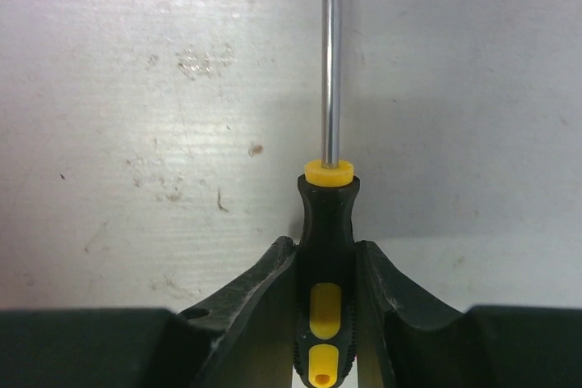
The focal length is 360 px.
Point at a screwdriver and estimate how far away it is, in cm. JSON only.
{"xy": [327, 184], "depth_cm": 11.5}
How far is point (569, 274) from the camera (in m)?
0.177
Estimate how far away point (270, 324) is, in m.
0.070
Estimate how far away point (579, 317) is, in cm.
3.4
